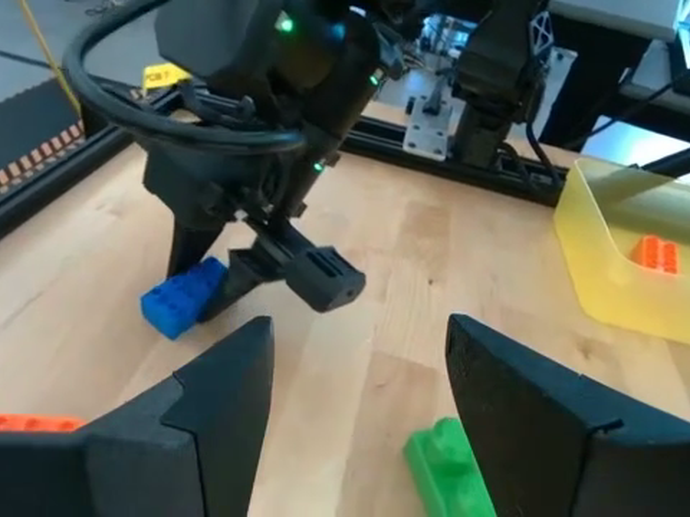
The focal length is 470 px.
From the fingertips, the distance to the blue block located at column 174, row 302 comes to 22.8 cm.
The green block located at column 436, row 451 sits 24.8 cm from the camera.
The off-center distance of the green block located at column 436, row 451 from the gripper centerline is 5.5 cm to the right.
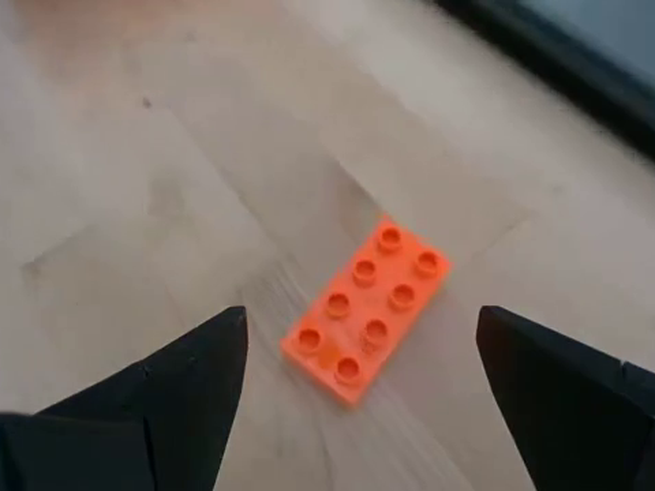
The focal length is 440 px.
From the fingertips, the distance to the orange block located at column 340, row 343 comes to 4.0 cm.
